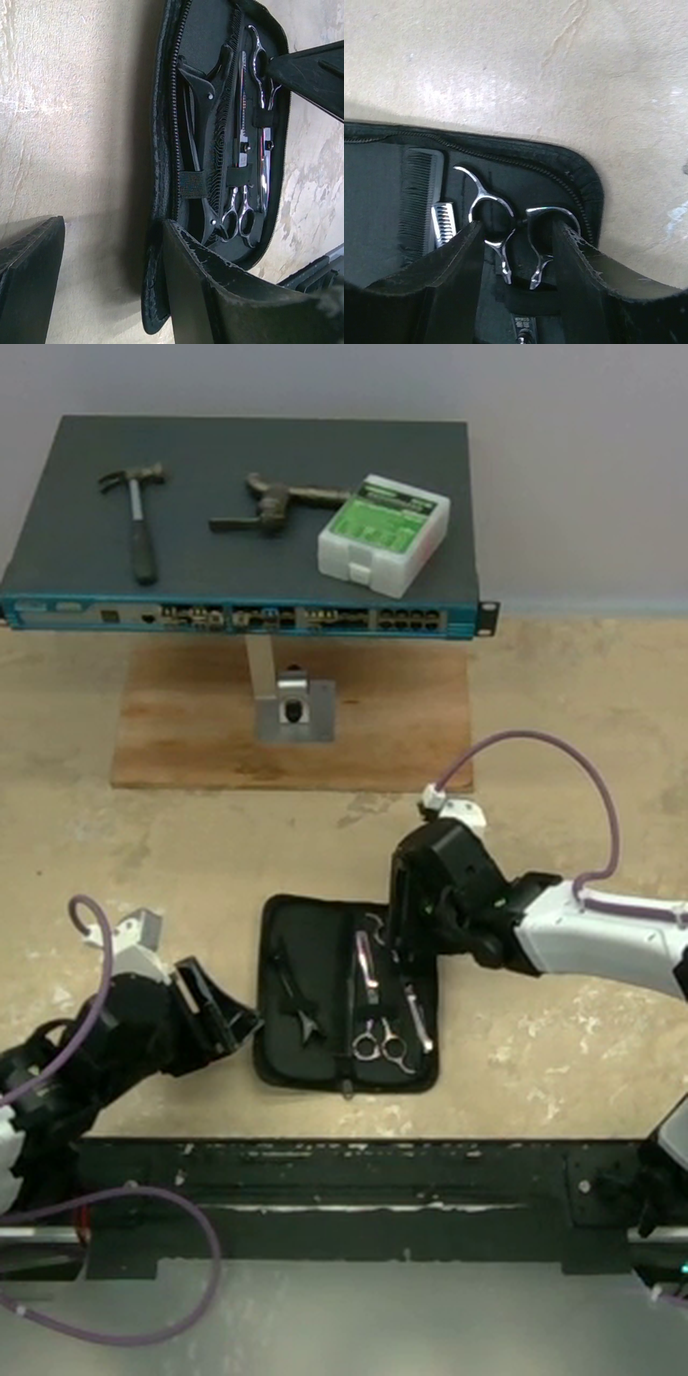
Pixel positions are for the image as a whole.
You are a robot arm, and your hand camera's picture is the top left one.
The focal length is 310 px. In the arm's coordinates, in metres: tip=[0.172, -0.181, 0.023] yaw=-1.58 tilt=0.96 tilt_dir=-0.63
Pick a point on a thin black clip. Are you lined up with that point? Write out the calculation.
Thin black clip: pixel (193, 94)
Spot straight below the gripper: (88, 216)
Gap right in the picture ~ 0.059 m
Gap up in the picture ~ 0.068 m
Picture right, in the arm's axes = (cos(yaw), sin(yaw)) = (cos(-1.58), sin(-1.58)) = (-0.009, -1.000)
Picture up, in the arm's axes = (-sin(yaw), cos(yaw)) = (1.000, -0.009)
Move = gap right * picture right + gap up * picture up = 0.059 * (-0.009, -1.000) + 0.068 * (1.000, -0.009) = (0.067, -0.060) m
New position = tip + move = (0.172, -0.181) + (0.067, -0.060) = (0.239, -0.241) m
Length of the move = sqrt(0.067**2 + (-0.060)**2) = 0.090 m
Lined up (within 0.02 m)? 0.090 >= 0.02, so no
